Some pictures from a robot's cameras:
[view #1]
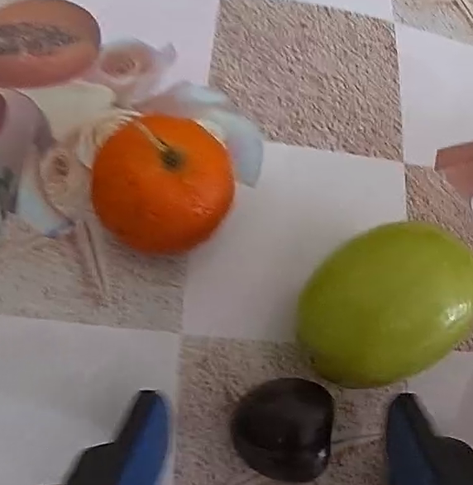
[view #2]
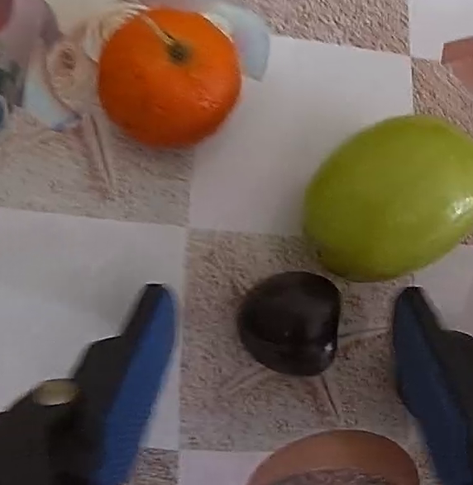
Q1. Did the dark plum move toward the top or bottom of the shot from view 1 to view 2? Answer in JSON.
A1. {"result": "top"}

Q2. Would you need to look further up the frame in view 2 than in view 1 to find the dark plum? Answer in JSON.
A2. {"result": "yes"}

